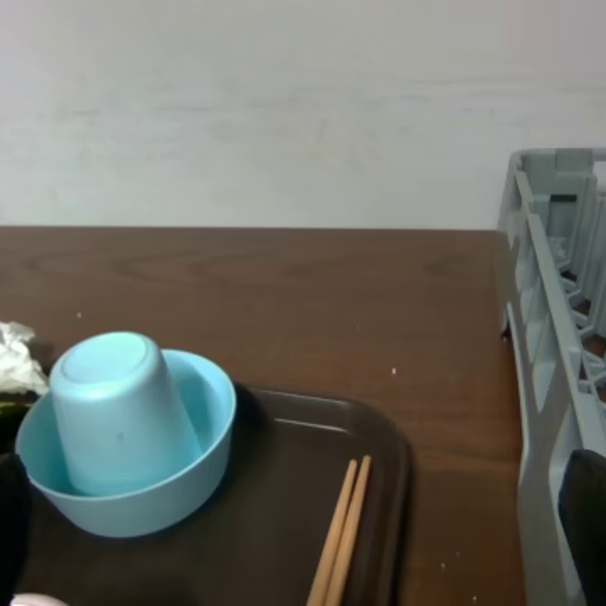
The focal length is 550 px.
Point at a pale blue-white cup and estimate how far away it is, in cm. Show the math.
Location: (128, 440)
Opposite edges: (99, 335), (141, 488)
Apparent size = sqrt((141 - 99)**2 + (488 - 335)**2) = 159 px
True size ~ 8.2 cm
Distance from the camera = focal length * true size / apparent size = 550 * 8.2 / 159 = 28.4 cm
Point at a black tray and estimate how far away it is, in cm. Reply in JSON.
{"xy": [233, 556], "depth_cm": 27.4}
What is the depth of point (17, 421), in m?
0.371
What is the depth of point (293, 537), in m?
0.281
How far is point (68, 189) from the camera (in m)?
0.678
